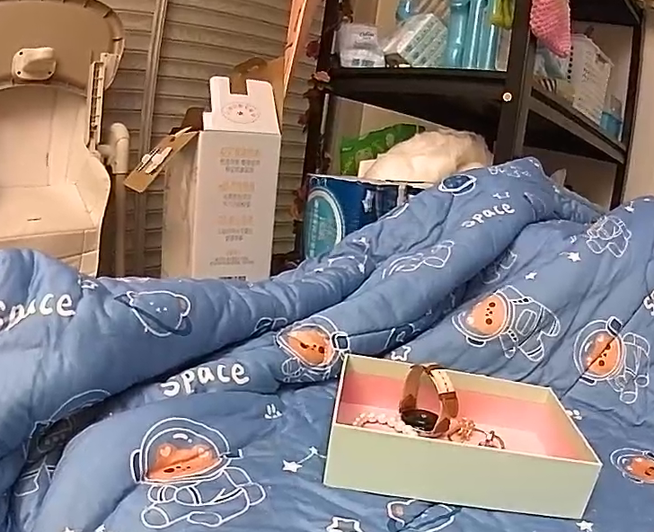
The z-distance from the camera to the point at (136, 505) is 11.6 inches.
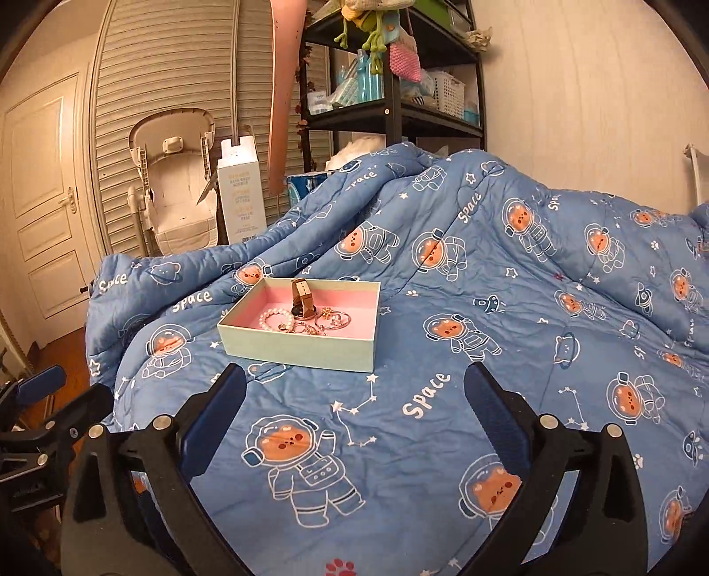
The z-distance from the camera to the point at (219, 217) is 48.4 inches.
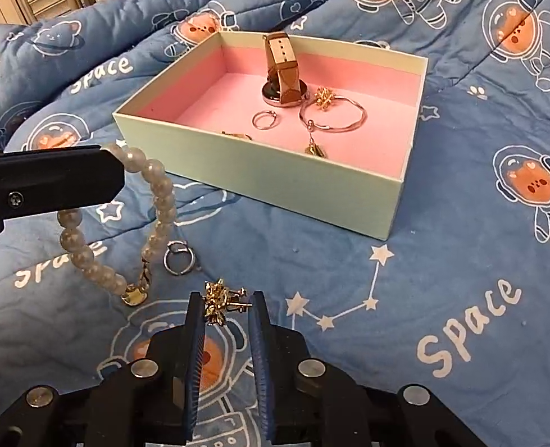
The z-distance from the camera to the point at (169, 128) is 8.0 inches.
